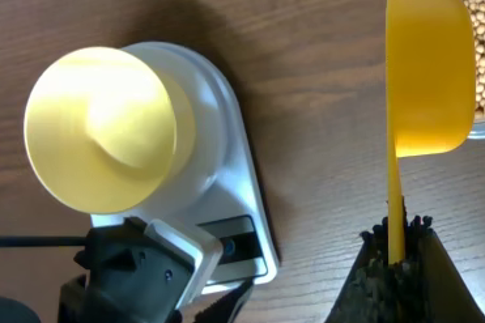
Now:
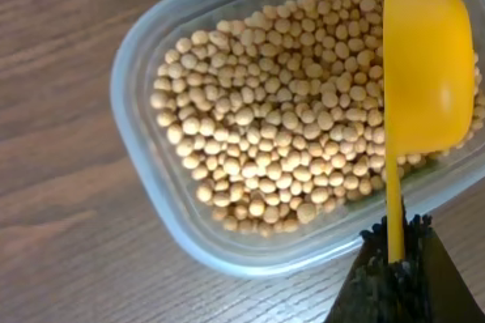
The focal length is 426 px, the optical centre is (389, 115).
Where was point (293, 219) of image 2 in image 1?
[481, 111]
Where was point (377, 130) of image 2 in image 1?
out of view
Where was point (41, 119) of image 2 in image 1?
[338, 34]
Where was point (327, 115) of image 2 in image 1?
out of view
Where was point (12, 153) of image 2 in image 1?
[321, 51]
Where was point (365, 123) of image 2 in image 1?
out of view
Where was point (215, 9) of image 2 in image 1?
out of view
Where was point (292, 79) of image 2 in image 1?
out of view
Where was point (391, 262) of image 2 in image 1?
on the gripper
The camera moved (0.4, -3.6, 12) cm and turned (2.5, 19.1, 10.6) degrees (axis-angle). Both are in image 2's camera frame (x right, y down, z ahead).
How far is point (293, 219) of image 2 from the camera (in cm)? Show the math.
Same point in image 1: (481, 111)
Lens distortion: small
Corrected for the turn = (481, 111) rotated by (-2.5, -19.1, -10.6) degrees = (338, 126)
Shift in y = 126 - 219 = -93 px
Pixels from centre = 126 - 115 = 11 px
Depth = (focal length * move down - pixels from centre * move ahead) / shift = (426 * (-3.6) - 11 * 12) / (-93) = (-1533.6 - 132) / (-93) = -1665.6 / (-93) = 17.9 cm
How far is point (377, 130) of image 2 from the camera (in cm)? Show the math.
Same point in image 1: out of view, so can't triangulate
Depth ~ 18.6 cm
